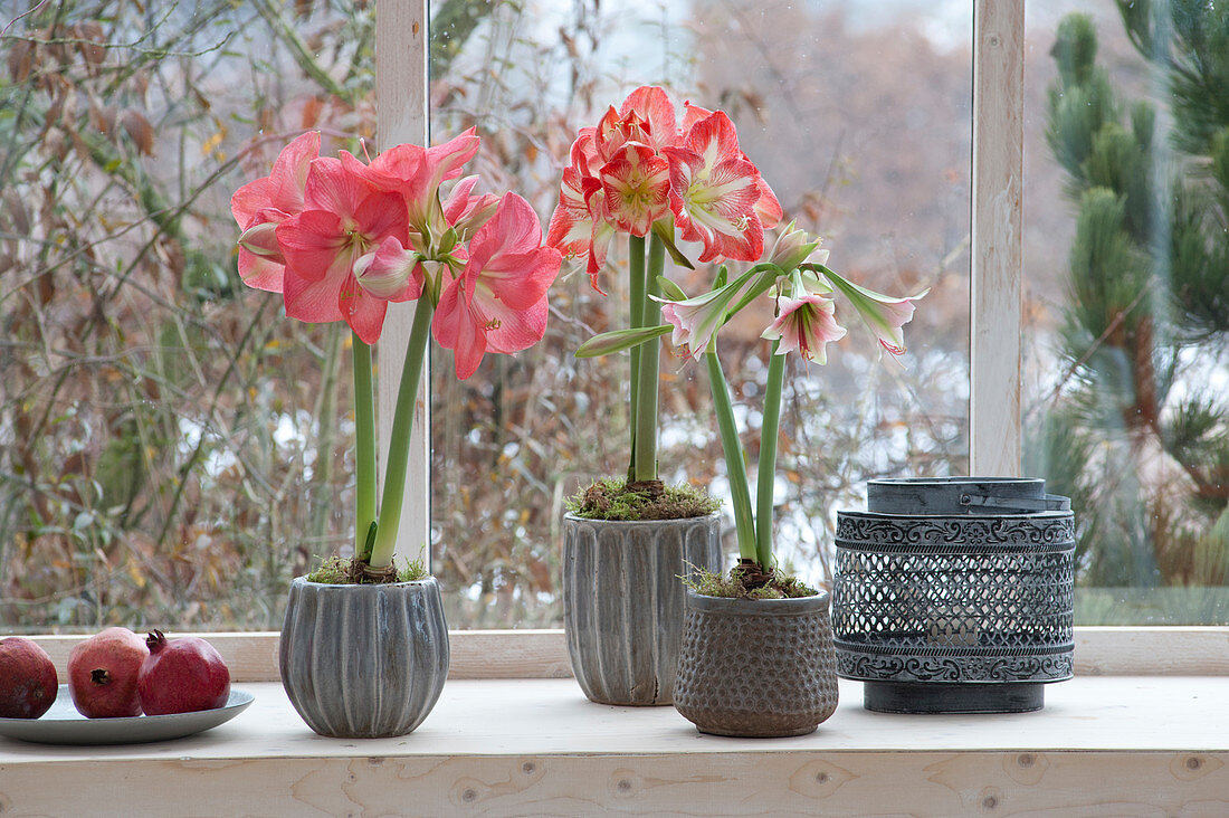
Input: How far back from the lens is the pomegranate at pixel (182,675) (cm)? Digits only.
Output: 165
Input: Which would the camera see as farther away: the spot at (70,188) or the gray ribbed ceramic pot at pixel (629,601)?
Output: spot at (70,188)
Input: Measure the straight-line distance from the green flower stem at pixel (402,436) to the pomegranate at pixel (182,675). Answer in cm. Digits only.
Output: 31
Input: Depth to the spot at (167,403), please. Answer in cm. Digits only.
Output: 222
Input: I want to know how far the spot at (983,530) is from the camera. Answer in cm. Digits only.
Output: 171
Input: How far is the gray ribbed ceramic pot at pixel (629,601) from the metal lantern at pixel (955,596) (cm)? Digits only.
Output: 32
